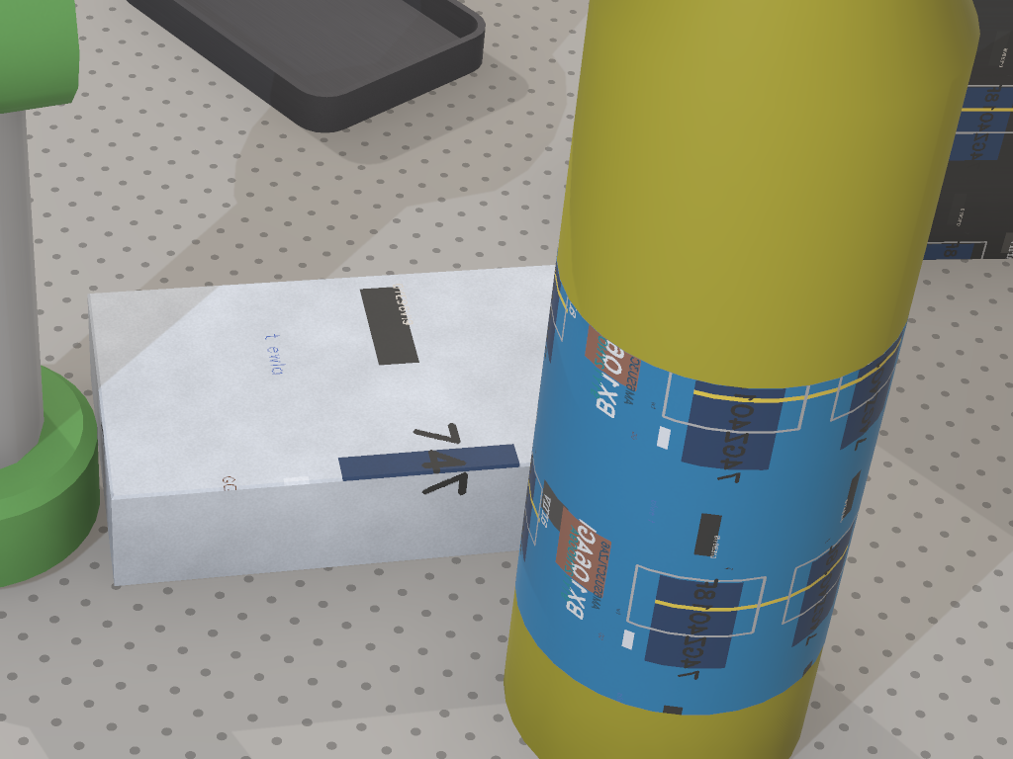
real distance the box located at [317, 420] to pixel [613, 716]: 137 mm
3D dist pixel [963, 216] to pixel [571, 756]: 292 mm
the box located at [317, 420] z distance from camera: 692 mm
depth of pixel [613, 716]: 618 mm
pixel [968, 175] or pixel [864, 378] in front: pixel [864, 378]
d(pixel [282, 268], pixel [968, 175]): 244 mm
